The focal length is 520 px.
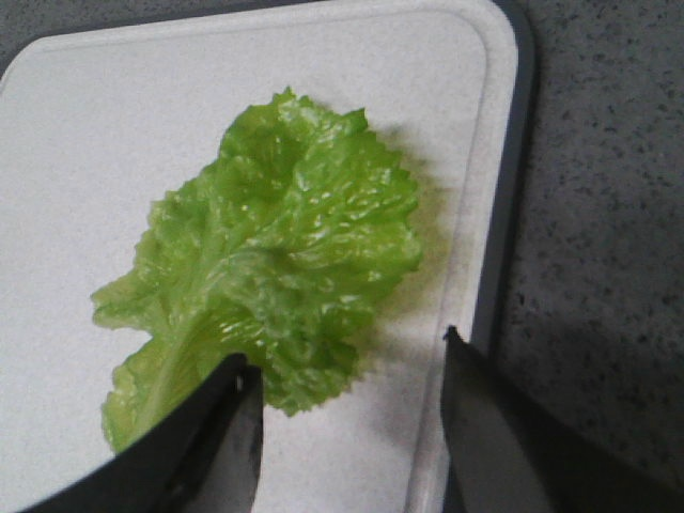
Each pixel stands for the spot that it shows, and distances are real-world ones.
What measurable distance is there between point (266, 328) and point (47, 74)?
0.758 feet

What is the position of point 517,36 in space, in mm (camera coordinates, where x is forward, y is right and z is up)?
(181, 61, 71)

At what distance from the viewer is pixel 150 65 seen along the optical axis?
0.848 ft

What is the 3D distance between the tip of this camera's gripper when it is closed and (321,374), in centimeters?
4.8

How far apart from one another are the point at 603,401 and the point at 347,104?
0.130 m

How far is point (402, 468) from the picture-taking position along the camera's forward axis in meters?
0.150

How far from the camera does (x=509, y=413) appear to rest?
0.083 m

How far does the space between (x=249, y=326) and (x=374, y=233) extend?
54 millimetres

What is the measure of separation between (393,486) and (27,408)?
0.162m

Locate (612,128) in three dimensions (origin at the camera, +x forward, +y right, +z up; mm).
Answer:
(163, 84, 35)

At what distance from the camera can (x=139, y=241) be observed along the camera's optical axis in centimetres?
22.4

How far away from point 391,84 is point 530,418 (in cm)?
14.1

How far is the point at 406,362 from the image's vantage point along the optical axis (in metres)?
0.159

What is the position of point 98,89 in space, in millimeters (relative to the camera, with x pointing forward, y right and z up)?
(270, -122, 79)

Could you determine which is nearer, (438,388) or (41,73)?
(438,388)

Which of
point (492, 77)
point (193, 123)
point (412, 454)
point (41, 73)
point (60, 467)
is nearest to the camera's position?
point (412, 454)

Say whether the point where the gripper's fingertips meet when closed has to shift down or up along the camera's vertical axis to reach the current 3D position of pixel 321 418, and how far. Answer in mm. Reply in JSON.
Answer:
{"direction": "down", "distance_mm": 23}

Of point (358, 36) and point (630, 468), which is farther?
point (358, 36)

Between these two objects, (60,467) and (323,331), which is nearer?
(323,331)

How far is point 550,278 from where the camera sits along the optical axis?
15.7cm

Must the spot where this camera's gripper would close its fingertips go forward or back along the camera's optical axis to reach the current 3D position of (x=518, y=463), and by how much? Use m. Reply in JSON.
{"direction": "back", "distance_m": 0.045}

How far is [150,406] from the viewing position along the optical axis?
0.167 meters

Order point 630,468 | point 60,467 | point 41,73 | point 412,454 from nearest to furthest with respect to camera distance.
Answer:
point 630,468 < point 412,454 < point 60,467 < point 41,73

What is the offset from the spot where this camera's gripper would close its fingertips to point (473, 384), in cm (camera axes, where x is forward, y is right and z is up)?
(-2.4, 2.1, 0.7)

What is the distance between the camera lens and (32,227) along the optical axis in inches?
10.15

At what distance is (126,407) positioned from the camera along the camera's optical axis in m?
0.185

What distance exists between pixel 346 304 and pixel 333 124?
6.0cm
